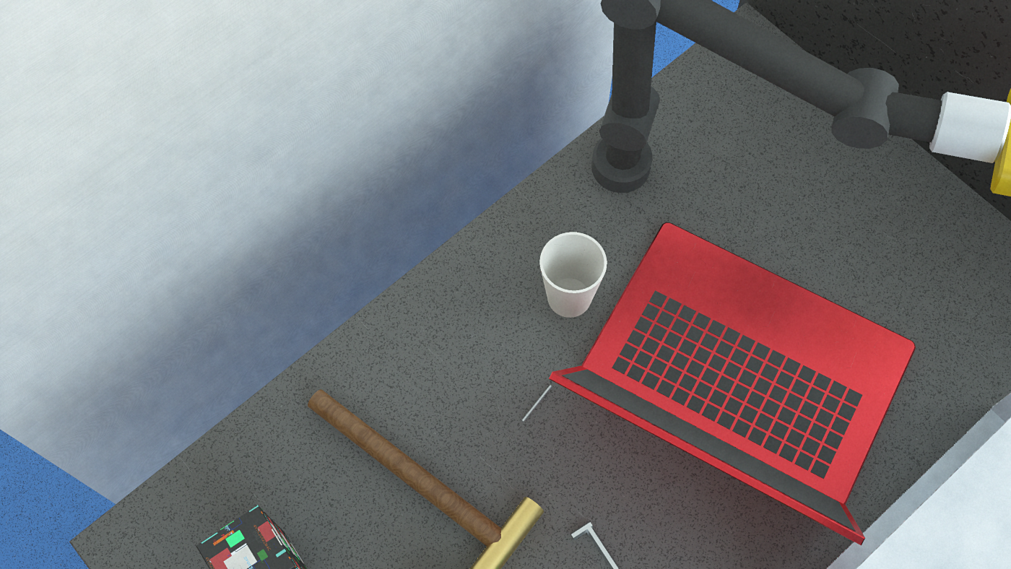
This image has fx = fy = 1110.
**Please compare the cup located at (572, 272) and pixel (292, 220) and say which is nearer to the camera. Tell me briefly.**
The cup located at (572, 272), I think.

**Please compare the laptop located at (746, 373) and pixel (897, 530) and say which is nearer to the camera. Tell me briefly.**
Pixel (897, 530), I think.

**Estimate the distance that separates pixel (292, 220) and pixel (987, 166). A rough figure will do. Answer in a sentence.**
The distance is about 0.9 m.

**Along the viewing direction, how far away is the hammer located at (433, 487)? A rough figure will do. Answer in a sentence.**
The camera is 1.2 m from the hammer located at (433, 487).

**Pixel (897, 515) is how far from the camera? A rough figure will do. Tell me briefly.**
Somewhere near 1.2 m.

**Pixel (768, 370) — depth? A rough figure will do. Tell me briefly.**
1.3 m, roughly.

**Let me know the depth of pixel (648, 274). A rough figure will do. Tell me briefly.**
Close to 1.3 m.

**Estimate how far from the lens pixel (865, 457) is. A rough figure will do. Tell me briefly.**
Close to 1.2 m.

